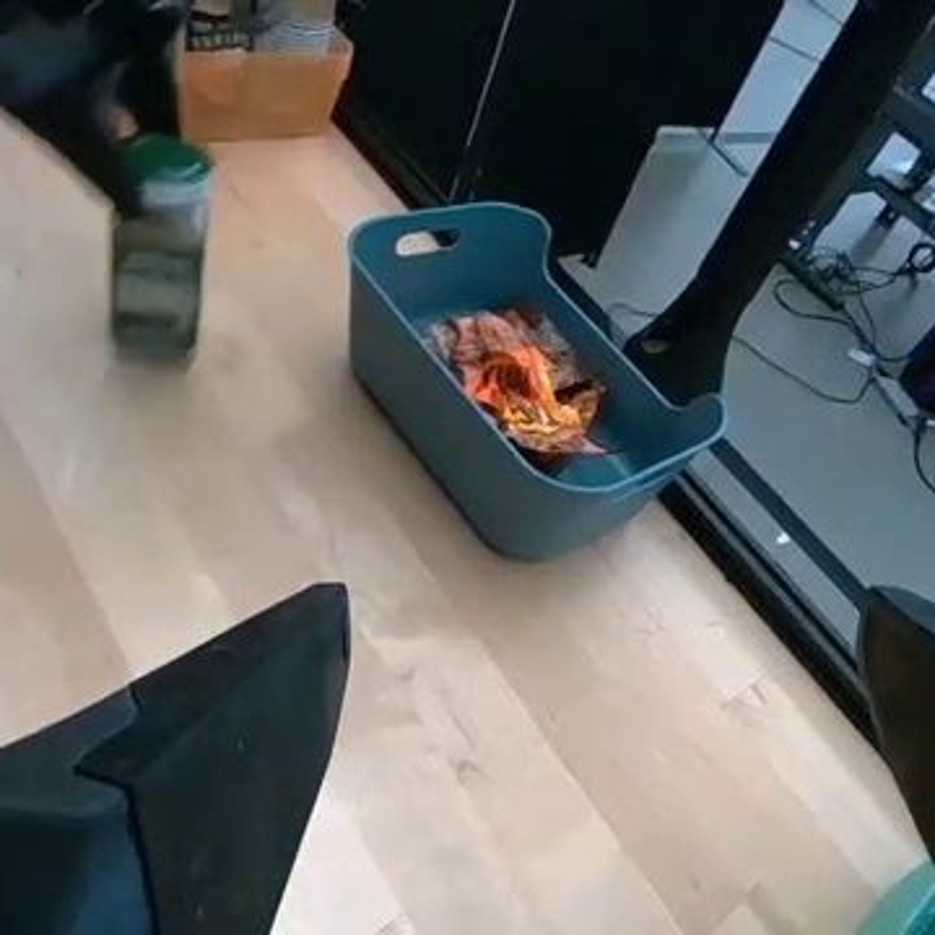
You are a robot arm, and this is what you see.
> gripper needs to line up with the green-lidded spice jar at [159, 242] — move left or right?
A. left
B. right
A.
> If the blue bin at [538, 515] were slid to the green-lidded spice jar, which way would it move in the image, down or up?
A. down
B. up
B.
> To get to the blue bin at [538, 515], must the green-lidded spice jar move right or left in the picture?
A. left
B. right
B.
